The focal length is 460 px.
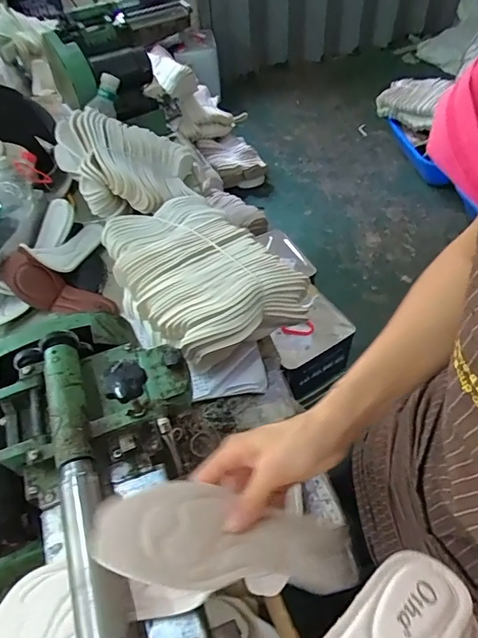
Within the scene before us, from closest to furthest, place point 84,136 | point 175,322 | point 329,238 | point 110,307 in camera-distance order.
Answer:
1. point 175,322
2. point 110,307
3. point 84,136
4. point 329,238

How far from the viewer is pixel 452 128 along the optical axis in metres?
0.29

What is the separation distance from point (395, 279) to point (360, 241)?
0.808 ft

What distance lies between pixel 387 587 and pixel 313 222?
195.9cm

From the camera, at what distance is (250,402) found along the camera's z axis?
72.9cm

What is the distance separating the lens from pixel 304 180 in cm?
222.5

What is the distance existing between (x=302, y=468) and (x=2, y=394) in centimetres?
32.8

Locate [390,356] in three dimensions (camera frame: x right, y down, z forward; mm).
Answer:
(125, 31, 382)

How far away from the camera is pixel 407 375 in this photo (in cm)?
38.0

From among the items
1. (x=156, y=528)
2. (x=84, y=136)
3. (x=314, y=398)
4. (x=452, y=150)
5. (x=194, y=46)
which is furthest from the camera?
(x=194, y=46)

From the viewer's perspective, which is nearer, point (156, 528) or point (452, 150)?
point (452, 150)

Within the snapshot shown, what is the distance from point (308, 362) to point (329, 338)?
0.09 metres

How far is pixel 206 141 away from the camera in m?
2.22

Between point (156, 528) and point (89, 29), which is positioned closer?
point (156, 528)

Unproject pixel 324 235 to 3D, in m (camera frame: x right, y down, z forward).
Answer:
(0.397, -0.391, 2.150)

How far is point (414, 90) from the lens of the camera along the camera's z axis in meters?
2.08

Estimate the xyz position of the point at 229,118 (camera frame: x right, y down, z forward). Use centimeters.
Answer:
(-4.7, -98.7, 227.7)

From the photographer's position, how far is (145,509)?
333 mm

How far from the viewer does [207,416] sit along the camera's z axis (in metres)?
0.71

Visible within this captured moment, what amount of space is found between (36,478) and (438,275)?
0.42 metres

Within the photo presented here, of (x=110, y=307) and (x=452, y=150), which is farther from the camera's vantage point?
(x=110, y=307)

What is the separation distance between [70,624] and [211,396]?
381 millimetres

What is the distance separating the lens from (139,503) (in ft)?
1.10
